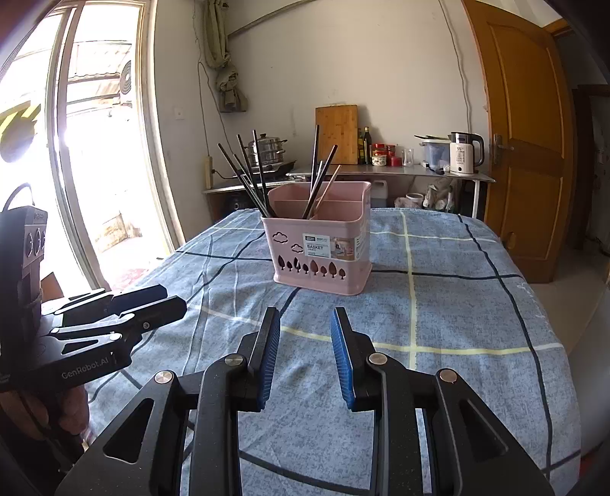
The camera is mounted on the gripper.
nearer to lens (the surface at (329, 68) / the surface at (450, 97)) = the surface at (450, 97)
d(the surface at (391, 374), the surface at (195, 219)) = 164.6cm
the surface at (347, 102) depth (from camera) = 137.6cm
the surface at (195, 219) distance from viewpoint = 149.0cm
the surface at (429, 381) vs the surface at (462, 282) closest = the surface at (429, 381)
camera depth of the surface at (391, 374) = 6.9cm
